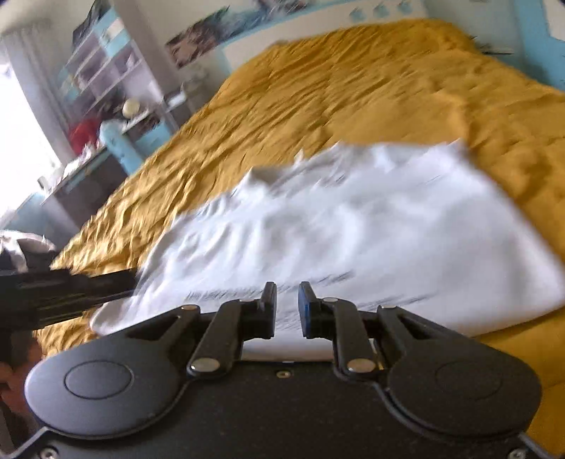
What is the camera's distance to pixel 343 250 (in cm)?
24.8

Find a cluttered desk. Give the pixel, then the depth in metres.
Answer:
[88,159], 1.634 metres

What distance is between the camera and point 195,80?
1623mm

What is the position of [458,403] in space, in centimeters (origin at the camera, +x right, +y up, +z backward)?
(3.7, -3.7, -3.6)

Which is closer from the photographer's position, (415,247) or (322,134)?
(415,247)

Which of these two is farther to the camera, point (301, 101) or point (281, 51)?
point (281, 51)

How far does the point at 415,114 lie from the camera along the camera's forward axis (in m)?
0.434

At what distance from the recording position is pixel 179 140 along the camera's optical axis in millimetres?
1013

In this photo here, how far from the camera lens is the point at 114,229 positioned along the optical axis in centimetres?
57.4

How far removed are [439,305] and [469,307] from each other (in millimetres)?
23

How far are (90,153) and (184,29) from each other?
4.151ft

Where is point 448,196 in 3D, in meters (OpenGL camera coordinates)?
(0.182, 0.033, -0.245)

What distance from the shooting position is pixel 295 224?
320 mm

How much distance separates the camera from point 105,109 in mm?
2024

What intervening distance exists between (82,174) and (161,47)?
1.216 meters

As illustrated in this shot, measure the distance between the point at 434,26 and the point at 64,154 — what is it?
3.009 meters

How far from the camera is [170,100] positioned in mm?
1547

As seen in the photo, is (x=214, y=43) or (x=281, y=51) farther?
(x=214, y=43)

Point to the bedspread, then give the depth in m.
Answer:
(353, 81), 0.837 m
